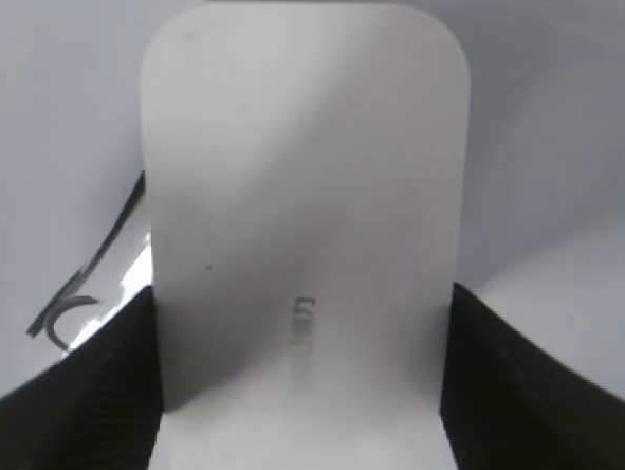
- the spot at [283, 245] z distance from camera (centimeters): 10.0
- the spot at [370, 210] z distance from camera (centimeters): 9.9
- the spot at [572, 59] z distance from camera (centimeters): 12.7
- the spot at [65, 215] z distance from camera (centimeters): 14.3
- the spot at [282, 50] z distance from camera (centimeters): 9.2
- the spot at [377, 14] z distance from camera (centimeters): 9.2
